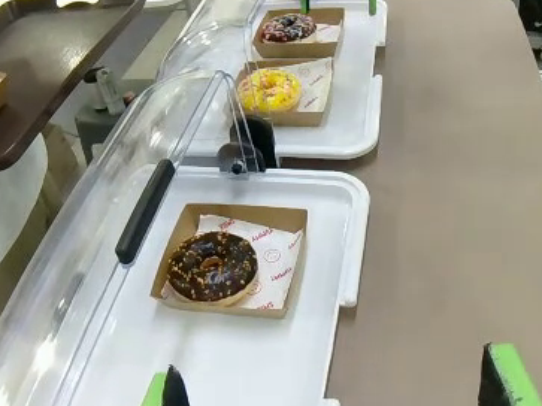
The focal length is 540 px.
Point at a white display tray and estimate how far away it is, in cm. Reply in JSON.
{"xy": [348, 133], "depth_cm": 70.0}
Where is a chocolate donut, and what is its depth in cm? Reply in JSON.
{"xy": [212, 270], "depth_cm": 54.5}
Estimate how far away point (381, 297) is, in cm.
53.4
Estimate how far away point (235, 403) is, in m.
0.460
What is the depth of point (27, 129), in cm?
48.3
